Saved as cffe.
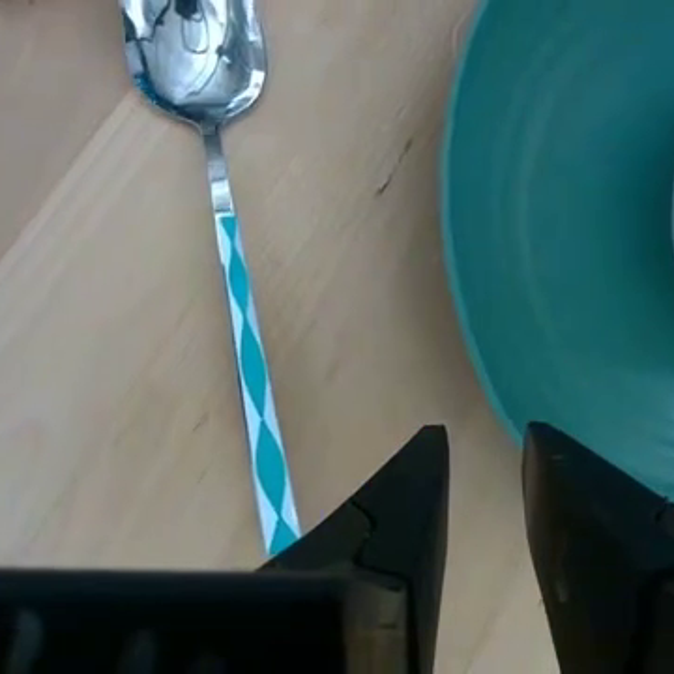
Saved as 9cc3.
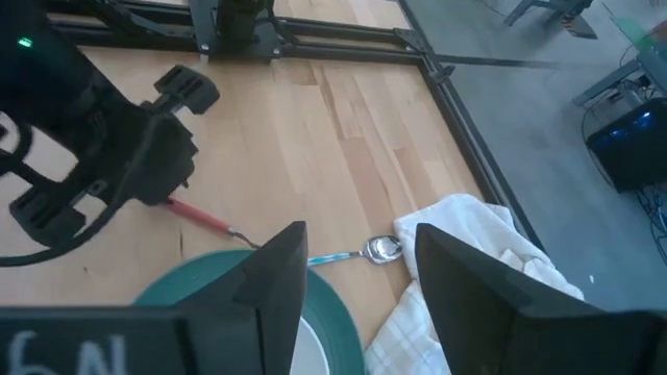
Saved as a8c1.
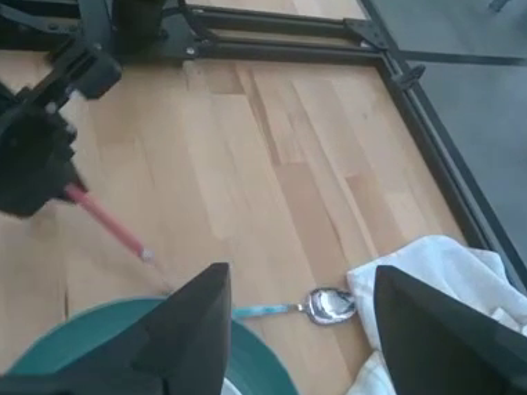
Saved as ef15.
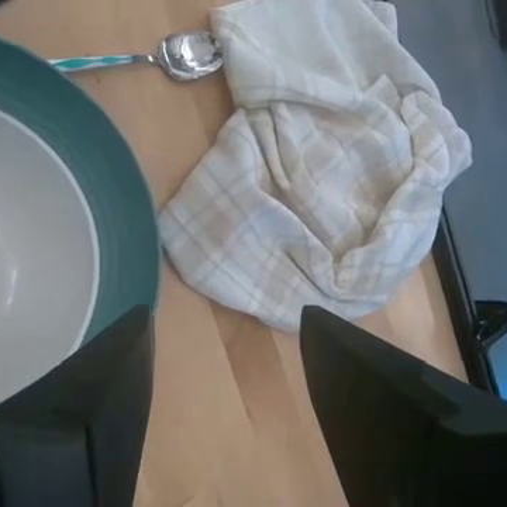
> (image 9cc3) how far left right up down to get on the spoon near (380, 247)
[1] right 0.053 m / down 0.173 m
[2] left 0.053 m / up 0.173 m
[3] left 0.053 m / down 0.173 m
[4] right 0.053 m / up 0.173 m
1
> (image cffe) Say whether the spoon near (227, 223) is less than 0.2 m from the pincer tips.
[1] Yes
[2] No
1
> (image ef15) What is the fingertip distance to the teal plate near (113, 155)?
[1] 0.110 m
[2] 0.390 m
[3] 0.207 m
3
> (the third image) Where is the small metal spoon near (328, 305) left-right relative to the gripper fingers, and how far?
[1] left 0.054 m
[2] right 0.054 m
2
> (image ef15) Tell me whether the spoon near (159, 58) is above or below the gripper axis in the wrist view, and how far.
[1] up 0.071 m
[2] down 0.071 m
1
